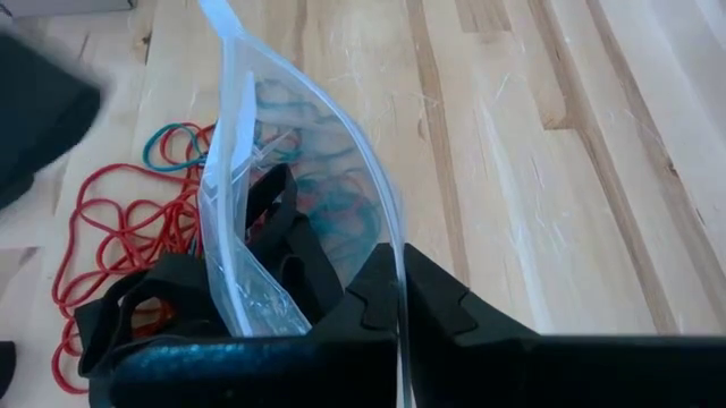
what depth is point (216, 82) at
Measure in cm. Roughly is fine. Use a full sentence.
From the lens, point (216, 82) is about 29 cm away.
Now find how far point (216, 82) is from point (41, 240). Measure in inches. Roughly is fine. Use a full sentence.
The actual distance between point (41, 240) and point (216, 82) is close to 6 in.
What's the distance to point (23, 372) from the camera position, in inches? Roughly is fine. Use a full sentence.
The estimated depth of point (23, 372) from the camera is 8 in.
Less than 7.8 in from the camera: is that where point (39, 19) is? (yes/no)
No.
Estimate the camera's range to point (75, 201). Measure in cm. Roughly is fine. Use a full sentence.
From where the picture was taken, point (75, 201) is about 25 cm away.
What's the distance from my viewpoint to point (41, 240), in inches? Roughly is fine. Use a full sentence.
In camera coordinates, point (41, 240) has a depth of 9 in.
